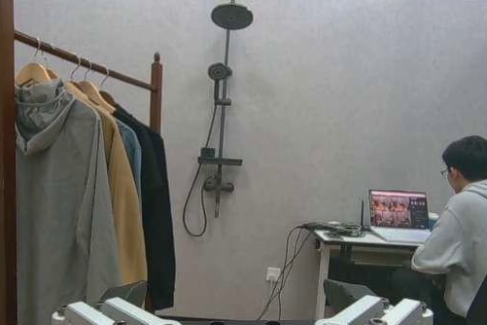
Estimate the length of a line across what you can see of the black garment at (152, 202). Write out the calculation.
Actual size ≈ 63.5 cm
Edges: (137, 120), (172, 303)
Size in the image = √((172 − 137)² + (303 − 120)²) = 186 px
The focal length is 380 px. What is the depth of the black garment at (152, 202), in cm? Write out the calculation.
Depth = focal length × actual size / size in the image = 380 × 63.5 / 186 = 129.7 cm
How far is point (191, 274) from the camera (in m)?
2.520
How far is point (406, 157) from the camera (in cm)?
240.8
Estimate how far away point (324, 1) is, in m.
2.329
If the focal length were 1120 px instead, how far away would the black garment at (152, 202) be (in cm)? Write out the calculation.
Depth = focal length × actual size / size in the image = 1120 × 63.5 / 186 = 382.4 cm
